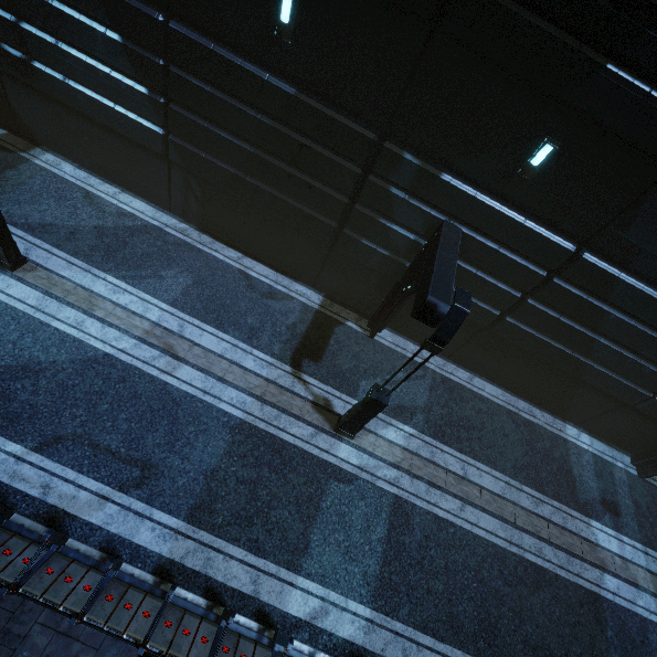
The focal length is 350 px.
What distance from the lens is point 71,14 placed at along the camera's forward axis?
937 cm

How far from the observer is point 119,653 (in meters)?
6.43

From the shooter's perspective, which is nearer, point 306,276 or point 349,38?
point 349,38

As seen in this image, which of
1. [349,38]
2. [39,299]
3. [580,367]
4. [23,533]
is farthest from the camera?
[580,367]

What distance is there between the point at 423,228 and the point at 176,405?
851 cm

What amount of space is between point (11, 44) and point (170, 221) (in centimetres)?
611

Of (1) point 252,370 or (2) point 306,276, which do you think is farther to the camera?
(2) point 306,276

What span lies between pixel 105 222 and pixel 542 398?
17.3 m

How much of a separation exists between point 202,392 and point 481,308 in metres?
9.07

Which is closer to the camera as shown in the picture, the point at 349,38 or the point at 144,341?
the point at 349,38

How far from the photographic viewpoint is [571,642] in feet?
30.7

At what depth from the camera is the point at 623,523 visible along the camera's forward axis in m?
12.3

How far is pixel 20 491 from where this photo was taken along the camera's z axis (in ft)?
23.9

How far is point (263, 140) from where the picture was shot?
33.0 feet

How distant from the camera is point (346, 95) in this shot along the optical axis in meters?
8.85

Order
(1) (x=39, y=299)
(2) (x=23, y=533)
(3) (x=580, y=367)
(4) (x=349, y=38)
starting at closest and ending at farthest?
(2) (x=23, y=533), (4) (x=349, y=38), (1) (x=39, y=299), (3) (x=580, y=367)

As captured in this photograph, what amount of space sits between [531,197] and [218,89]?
28.4 ft

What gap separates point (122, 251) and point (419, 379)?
11072 mm

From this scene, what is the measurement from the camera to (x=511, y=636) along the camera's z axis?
894 centimetres

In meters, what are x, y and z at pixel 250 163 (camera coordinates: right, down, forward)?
(-2.35, -4.90, 10.69)

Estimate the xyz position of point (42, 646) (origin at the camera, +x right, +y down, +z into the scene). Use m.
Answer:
(-5.15, 5.73, 6.15)

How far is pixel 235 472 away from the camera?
8934 millimetres

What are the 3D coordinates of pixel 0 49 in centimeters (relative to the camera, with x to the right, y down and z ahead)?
(-977, -829, 1067)
